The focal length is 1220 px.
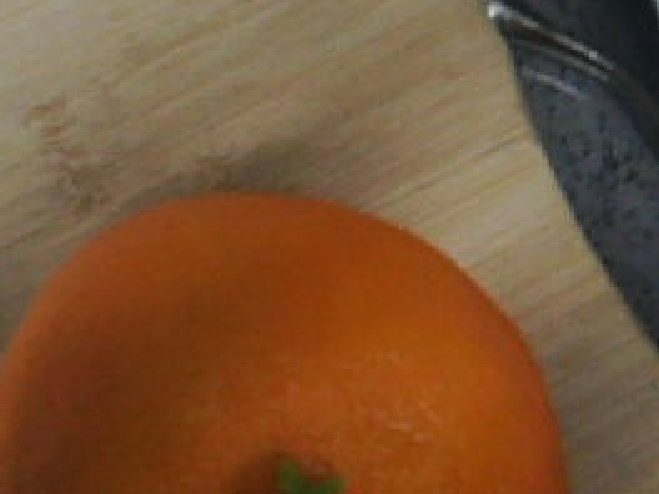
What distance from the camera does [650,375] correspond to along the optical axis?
193 millimetres

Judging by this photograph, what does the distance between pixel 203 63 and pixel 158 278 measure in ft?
0.212

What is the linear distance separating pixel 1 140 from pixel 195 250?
6.4cm

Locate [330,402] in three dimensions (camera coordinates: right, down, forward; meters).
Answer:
(0.000, 0.016, 0.131)

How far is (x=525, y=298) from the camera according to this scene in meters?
0.193

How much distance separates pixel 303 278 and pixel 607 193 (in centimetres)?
9.0

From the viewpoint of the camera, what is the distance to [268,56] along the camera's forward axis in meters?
0.196

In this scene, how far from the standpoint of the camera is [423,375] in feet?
0.441

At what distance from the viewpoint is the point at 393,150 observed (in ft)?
0.641

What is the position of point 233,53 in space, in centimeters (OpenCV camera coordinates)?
(-1.6, -3.1, 19.6)

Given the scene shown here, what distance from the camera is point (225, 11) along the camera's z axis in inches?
7.76

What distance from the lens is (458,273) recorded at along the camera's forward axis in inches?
6.03

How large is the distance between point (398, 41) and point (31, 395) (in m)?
0.088

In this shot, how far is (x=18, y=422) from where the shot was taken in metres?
0.141

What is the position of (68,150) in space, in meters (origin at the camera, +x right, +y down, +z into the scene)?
(-0.041, -0.015, 0.192)

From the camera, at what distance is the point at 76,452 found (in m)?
0.134

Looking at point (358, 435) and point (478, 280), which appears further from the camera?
point (478, 280)

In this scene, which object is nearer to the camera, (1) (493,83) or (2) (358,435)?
(2) (358,435)

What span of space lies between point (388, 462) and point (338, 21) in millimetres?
90
